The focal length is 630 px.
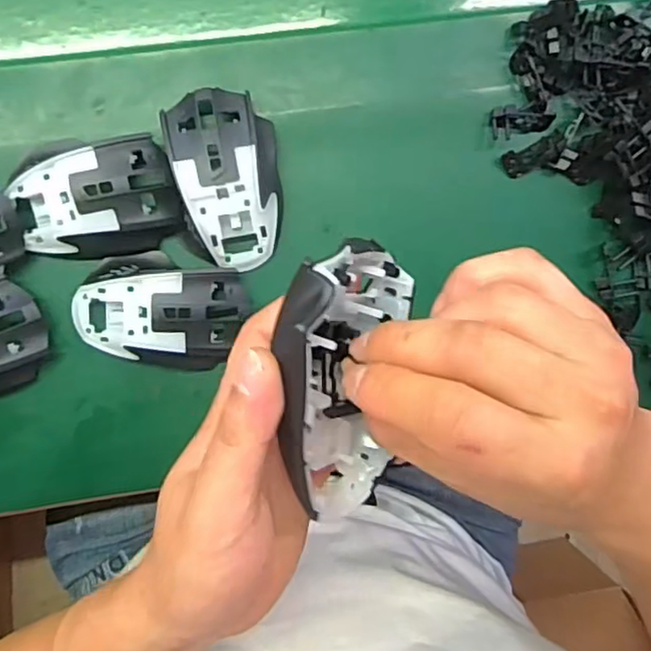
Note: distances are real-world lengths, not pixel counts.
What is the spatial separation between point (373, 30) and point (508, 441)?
33.5 centimetres

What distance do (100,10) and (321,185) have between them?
0.187m

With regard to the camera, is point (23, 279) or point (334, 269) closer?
point (334, 269)

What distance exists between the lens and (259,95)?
1.393 ft

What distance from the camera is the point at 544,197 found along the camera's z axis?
45.4cm

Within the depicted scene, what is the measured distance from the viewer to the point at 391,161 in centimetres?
44.1

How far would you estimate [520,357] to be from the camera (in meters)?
0.210

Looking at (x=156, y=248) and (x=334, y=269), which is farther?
(x=156, y=248)

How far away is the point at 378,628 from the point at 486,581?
4.93 inches

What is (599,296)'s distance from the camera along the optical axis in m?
0.460

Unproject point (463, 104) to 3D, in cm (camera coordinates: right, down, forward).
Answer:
(9.7, -15.5, 43.9)

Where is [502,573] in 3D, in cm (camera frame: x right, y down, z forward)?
(16.1, 22.5, 57.2)

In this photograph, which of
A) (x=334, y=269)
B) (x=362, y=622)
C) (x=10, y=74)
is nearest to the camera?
(x=334, y=269)

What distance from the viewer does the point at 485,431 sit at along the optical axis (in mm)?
201

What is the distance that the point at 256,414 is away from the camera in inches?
9.02

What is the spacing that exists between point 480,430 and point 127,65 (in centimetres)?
35.1

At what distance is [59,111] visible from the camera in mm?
418

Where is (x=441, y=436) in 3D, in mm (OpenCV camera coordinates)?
(37, 36, 203)

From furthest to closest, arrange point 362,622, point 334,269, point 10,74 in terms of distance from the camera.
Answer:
point 10,74 > point 362,622 > point 334,269

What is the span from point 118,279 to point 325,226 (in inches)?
5.70

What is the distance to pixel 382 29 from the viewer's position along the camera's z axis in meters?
0.433

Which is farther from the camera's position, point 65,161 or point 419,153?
point 419,153

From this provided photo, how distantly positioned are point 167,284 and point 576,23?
12.84 inches
